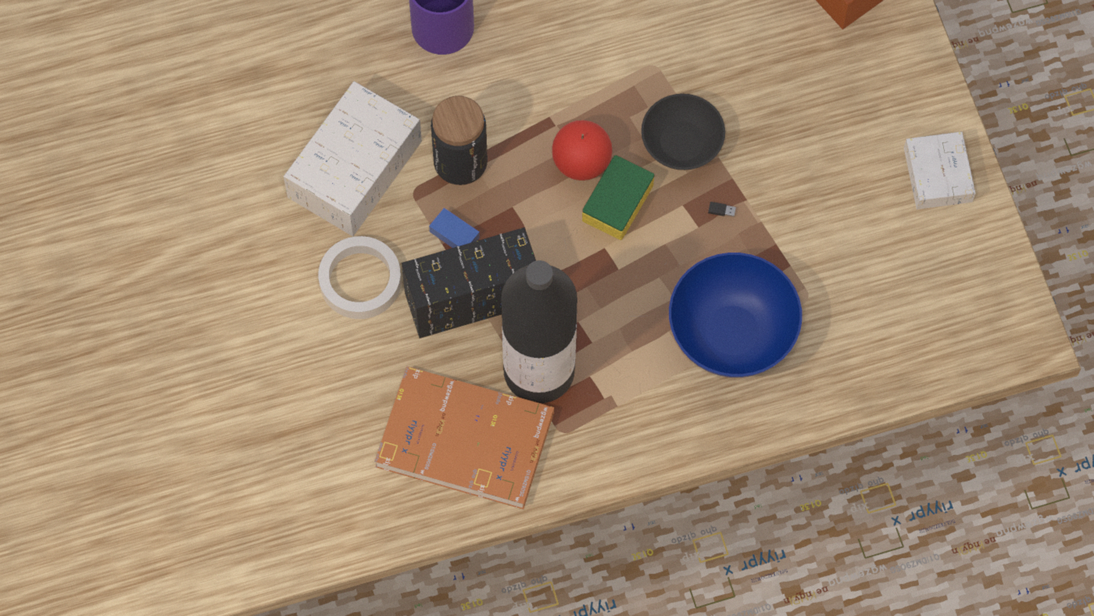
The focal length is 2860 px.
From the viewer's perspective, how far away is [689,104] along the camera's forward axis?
3639 millimetres

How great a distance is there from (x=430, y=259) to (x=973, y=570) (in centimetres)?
124.0

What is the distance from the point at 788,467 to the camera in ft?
14.361

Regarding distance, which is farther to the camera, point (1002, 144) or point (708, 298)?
point (1002, 144)

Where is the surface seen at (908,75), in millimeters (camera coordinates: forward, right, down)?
(3678, 464, -299)

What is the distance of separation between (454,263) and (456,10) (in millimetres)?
339

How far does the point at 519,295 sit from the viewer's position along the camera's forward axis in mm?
3273

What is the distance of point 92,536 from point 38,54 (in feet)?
2.156

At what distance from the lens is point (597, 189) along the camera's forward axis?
3.578 metres

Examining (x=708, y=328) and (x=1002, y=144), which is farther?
(x=1002, y=144)

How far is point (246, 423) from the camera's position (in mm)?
3498

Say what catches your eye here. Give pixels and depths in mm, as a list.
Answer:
- plug [721, 209]: 3599 mm

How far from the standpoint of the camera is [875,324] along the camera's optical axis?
355.0 centimetres

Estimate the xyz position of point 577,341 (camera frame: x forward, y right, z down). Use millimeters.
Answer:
(3539, 38, 41)

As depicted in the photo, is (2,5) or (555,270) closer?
(555,270)

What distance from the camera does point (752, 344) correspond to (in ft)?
11.595

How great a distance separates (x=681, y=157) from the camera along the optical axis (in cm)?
362.9

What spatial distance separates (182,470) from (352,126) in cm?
47.9
